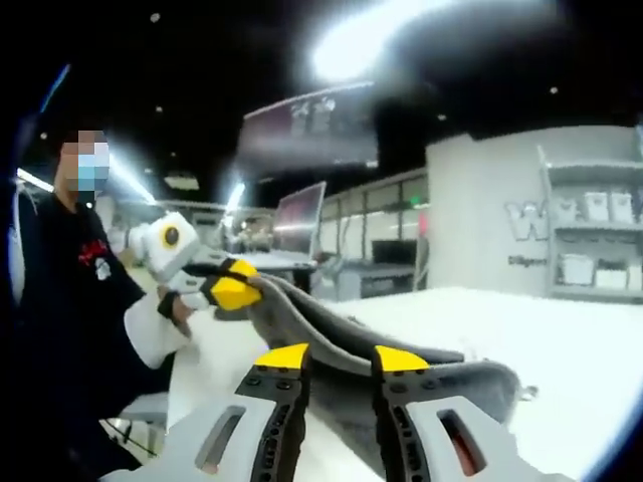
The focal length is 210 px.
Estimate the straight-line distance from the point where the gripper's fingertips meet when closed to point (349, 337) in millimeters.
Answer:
40

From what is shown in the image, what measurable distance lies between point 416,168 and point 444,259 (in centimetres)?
200.7

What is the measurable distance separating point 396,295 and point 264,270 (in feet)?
1.756

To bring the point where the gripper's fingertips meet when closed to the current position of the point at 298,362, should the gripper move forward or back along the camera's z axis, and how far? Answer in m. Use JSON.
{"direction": "back", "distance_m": 0.038}

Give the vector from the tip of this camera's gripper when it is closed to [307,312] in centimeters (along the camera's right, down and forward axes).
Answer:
(-3.5, -0.2, 4.7)

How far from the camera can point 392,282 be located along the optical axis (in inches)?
99.97

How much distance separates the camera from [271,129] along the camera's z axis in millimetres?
726

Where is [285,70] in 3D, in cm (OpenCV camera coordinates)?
(-56.2, -200.3, 169.9)

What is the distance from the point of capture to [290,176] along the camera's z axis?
28.44 inches

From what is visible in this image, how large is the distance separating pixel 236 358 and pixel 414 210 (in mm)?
3990

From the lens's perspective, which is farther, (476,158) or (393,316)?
(476,158)

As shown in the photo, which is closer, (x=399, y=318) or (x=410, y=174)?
(x=399, y=318)

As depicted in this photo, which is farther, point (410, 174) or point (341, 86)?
point (410, 174)

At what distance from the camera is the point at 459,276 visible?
2.425 m

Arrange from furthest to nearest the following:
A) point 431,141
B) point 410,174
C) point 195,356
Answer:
point 410,174 → point 431,141 → point 195,356

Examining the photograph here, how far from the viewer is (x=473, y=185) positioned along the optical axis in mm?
2274

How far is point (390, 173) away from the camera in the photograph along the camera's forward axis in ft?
13.551

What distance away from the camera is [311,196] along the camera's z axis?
667 mm

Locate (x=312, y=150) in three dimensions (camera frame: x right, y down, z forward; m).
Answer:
(-0.078, -0.337, 0.659)

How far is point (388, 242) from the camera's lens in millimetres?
3855

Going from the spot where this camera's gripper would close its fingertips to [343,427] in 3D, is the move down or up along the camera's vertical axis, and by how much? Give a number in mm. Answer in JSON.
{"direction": "down", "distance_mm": 105}

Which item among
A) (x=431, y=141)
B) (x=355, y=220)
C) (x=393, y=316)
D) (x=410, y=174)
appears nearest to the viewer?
(x=393, y=316)

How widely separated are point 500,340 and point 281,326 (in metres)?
0.422

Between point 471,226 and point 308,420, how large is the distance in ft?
9.252

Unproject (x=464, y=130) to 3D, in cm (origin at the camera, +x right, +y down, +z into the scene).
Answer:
(181.8, -170.7, 226.8)

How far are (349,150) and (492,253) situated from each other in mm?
2443

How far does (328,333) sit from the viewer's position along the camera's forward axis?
171 millimetres
